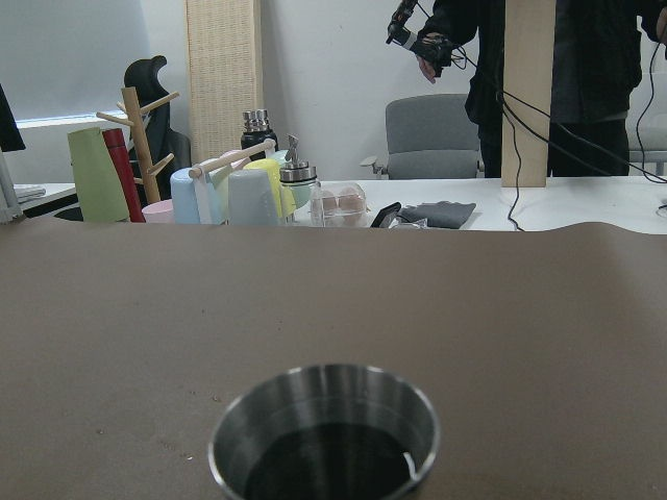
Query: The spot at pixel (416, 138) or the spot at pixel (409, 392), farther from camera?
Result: The spot at pixel (416, 138)
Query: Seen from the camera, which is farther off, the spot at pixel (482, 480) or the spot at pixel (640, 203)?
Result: The spot at pixel (640, 203)
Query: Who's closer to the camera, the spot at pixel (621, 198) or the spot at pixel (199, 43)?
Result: The spot at pixel (621, 198)
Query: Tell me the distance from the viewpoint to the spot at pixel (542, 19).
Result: 94.2 cm
